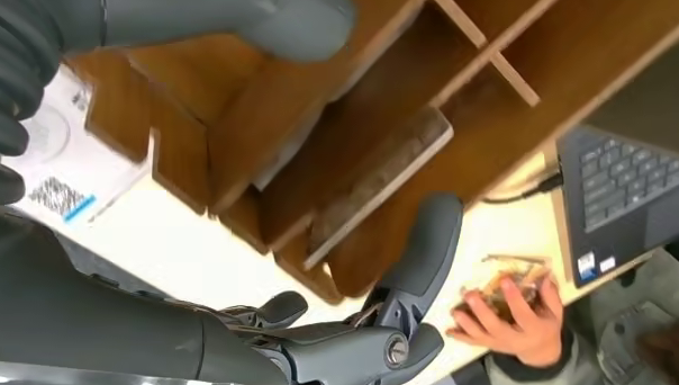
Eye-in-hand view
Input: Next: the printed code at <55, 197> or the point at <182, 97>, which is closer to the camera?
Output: point at <182, 97>
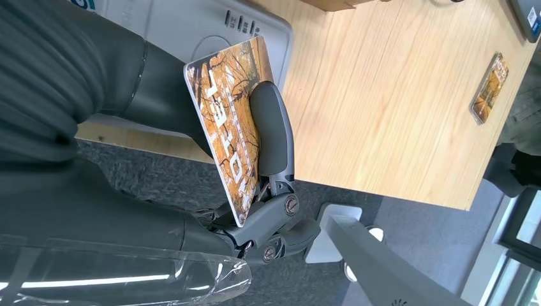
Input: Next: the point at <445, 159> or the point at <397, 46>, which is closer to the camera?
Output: point at <397, 46>
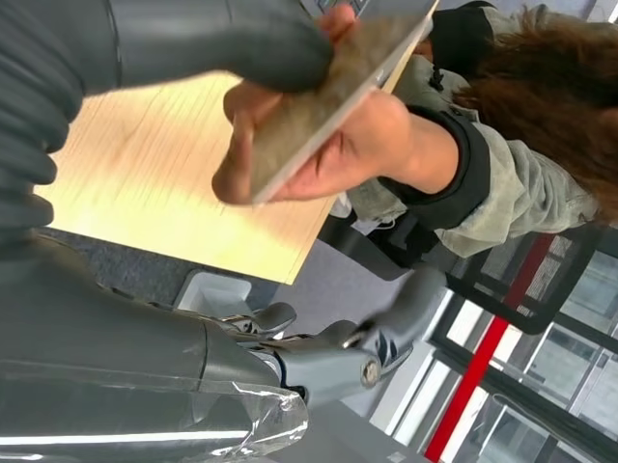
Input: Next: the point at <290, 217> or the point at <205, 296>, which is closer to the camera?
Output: point at <290, 217>
